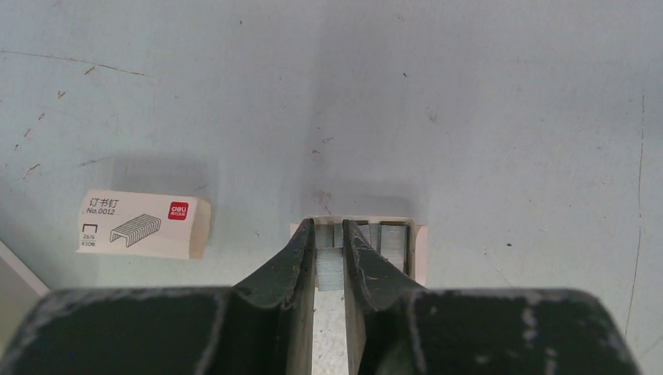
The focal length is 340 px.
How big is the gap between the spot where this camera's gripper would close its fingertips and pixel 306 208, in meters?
0.029

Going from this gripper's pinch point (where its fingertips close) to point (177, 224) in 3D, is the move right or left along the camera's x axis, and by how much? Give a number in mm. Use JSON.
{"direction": "left", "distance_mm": 70}

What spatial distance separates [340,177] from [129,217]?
10.1 cm

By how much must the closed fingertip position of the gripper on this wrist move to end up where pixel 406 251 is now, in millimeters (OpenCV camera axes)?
(38, 14, 17)

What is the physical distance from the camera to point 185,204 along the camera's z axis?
15.6 centimetres

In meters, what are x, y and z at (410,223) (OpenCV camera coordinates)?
(0.038, 0.017, 0.165)

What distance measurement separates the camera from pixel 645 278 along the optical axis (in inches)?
6.89

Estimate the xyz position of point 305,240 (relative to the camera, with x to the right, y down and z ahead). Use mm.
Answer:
(-10, 18, 116)

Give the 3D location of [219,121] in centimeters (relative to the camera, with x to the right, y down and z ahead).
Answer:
(-5.9, -3.5, 17.3)

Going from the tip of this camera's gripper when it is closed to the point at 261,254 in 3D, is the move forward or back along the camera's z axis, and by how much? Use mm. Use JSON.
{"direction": "forward", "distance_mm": 25}

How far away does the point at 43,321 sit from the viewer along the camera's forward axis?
32 millimetres

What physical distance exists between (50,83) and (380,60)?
0.564 feet

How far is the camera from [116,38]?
173 millimetres

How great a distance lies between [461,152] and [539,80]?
0.183ft

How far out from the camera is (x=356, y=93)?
17.3 cm

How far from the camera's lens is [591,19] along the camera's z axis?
0.173 m

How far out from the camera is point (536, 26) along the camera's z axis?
0.173 meters

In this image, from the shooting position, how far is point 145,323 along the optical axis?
0.105ft

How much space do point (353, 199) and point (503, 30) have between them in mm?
117

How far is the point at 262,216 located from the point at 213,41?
94 mm

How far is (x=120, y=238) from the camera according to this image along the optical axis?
5.97 inches
